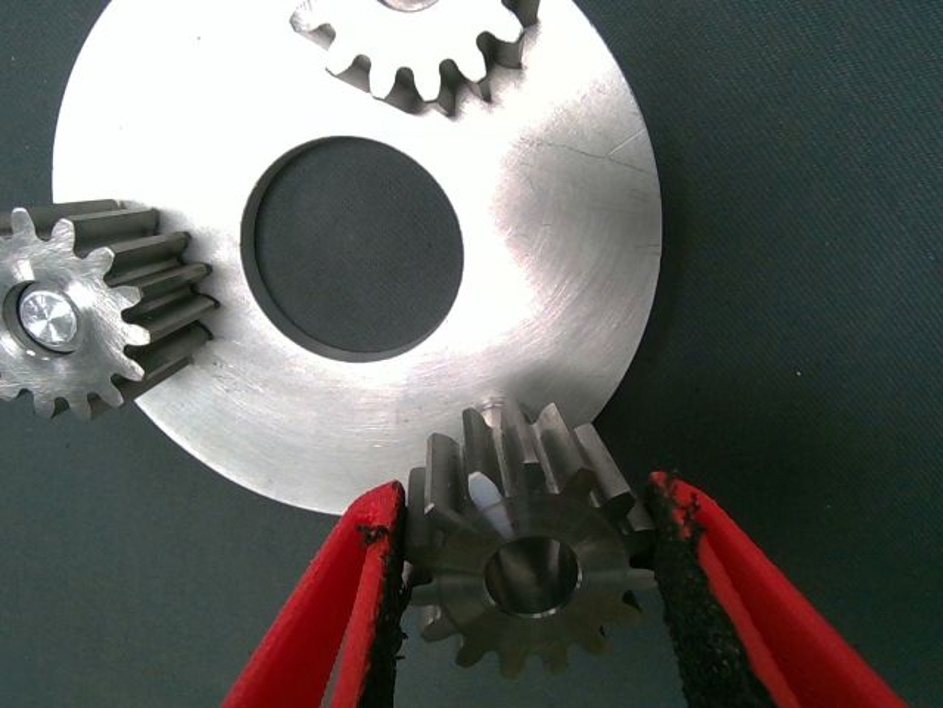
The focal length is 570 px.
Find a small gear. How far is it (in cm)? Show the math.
Pixel: (528, 527)
Opposite edges: (406, 542), (651, 535)
Apparent size = sqrt((651 - 406)^2 + (542 - 535)^2) = 245 px
Physical size: about 3.7 cm
Depth = focal length * physical size / apparent size = 570 * 3.7 / 245 = 8.6 cm
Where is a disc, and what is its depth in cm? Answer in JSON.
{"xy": [192, 96], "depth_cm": 11.7}
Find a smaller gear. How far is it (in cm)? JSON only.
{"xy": [417, 47], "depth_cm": 9.0}
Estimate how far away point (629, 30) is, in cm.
11.8
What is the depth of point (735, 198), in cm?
12.8
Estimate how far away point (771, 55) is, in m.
0.120
